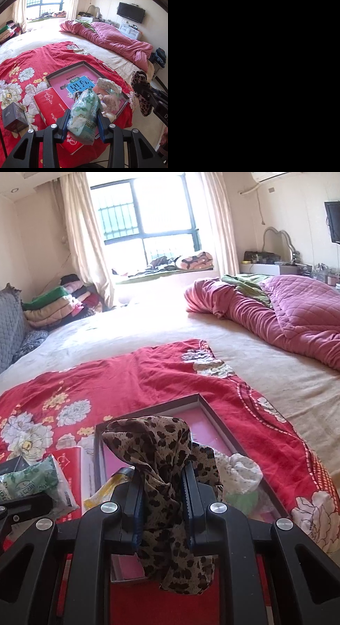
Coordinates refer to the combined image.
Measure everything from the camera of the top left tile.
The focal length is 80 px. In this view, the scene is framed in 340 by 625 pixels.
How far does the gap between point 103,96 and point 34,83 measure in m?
0.297

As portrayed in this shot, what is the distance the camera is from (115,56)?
0.599 m

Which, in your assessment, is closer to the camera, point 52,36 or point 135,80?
point 135,80

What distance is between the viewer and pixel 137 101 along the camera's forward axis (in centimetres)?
36.8

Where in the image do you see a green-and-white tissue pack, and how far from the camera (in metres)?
(84, 116), 0.089 metres

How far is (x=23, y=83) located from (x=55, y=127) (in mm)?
356

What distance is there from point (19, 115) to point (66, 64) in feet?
1.094

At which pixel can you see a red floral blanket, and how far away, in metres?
(19, 62), 0.396 metres

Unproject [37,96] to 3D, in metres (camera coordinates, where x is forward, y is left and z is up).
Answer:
(0.189, 0.127, -0.031)

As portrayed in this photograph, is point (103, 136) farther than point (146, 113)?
No

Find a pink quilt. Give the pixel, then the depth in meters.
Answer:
(116, 38), 0.666 meters

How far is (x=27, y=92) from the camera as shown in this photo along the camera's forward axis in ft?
0.896

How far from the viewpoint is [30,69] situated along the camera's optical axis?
37.4cm

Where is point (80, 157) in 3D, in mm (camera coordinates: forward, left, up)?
(167, 11, -223)

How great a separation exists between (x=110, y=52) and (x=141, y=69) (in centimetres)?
31.5

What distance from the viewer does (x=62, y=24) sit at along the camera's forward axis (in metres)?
0.838

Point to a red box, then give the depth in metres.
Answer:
[53,103], 0.186 metres

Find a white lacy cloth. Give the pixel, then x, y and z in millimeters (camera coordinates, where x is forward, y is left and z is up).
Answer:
(108, 84), at (271, -86, -2)

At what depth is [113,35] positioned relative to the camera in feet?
2.207

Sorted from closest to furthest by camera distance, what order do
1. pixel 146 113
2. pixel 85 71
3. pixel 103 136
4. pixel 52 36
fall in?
1. pixel 103 136
2. pixel 146 113
3. pixel 85 71
4. pixel 52 36

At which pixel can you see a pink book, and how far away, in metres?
(71, 80), 0.353 metres

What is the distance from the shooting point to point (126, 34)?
148.4cm

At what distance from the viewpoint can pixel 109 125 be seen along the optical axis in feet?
0.245
